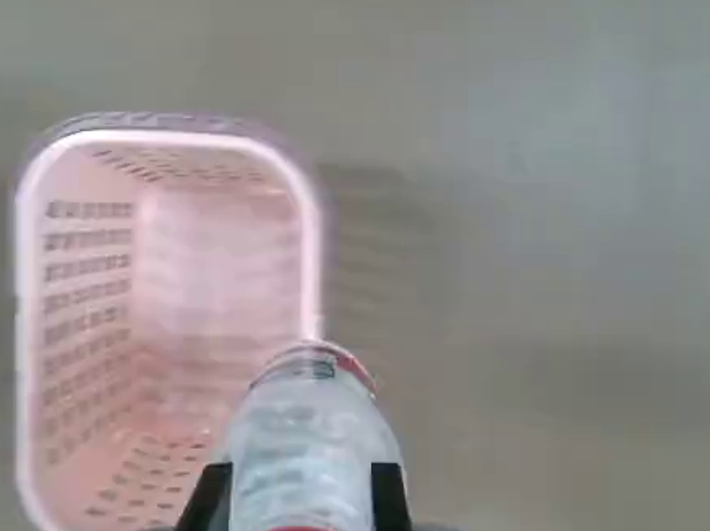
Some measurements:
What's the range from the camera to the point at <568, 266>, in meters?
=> 0.562 meters
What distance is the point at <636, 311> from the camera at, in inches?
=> 22.2 inches
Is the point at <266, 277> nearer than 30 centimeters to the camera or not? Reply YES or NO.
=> NO
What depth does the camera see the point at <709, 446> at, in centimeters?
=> 57.4 centimeters
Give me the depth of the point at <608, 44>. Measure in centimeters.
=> 54.5 centimeters
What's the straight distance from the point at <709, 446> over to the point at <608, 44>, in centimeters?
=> 37.2 centimeters
